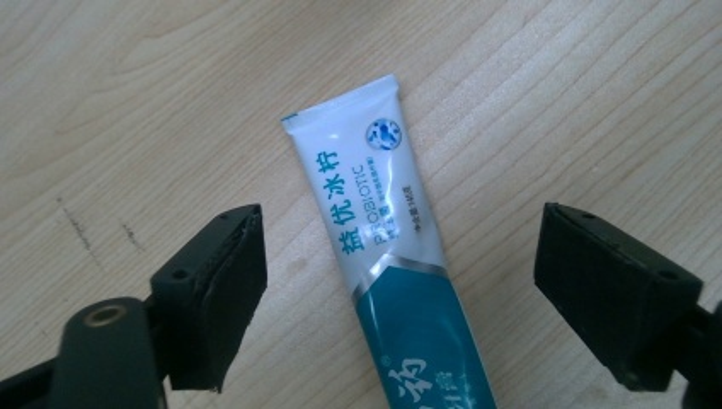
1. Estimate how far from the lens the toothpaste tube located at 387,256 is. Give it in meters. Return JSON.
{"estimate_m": 0.12}
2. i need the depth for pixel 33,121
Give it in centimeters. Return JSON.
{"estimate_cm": 17}
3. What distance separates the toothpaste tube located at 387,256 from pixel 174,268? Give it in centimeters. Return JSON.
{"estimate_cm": 7}
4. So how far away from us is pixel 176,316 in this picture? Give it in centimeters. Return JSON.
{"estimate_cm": 6}
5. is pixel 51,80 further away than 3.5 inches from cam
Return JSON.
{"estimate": true}
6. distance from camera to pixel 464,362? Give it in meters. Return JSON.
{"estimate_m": 0.12}
